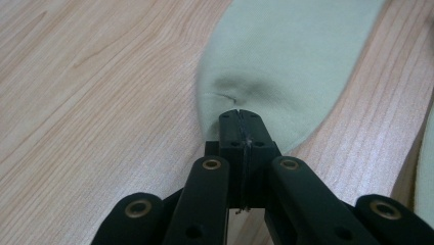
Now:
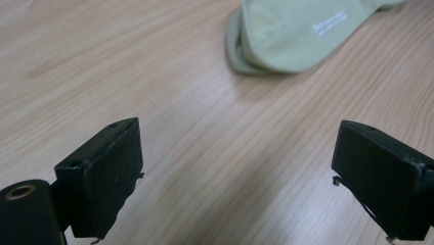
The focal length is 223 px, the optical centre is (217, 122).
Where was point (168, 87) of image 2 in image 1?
[89, 206]
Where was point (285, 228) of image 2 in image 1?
out of view
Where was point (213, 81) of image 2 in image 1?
[146, 178]
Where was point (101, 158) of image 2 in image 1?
on the gripper
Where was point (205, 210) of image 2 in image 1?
out of view
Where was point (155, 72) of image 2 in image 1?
[70, 188]
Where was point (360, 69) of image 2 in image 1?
[352, 95]
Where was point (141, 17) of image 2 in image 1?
[46, 107]
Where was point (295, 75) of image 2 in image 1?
hidden
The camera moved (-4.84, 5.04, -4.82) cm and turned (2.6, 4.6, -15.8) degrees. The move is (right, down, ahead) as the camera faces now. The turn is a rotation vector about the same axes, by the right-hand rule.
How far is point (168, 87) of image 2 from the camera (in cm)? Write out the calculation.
In image 1: (89, 206)
Lens distortion: small
With the camera's turn undone = (89, 206) rotated by (-2.6, -4.6, 15.8) degrees = (41, 179)
Parallax in x = 41 - 168 = -127 px
Pixels from centre = 41 - 217 = -176 px
Depth = (focal length * move right - pixels from centre * move ahead) / parallax = (223 * (-4.84) - (-176) * (-4.82)) / (-127) = (-1079.32 - 848.32) / (-127) = -1927.64 / (-127) = 15.2 cm
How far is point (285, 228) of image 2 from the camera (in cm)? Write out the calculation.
In image 1: out of view, so can't triangulate
Estimated depth ~ 12.0 cm
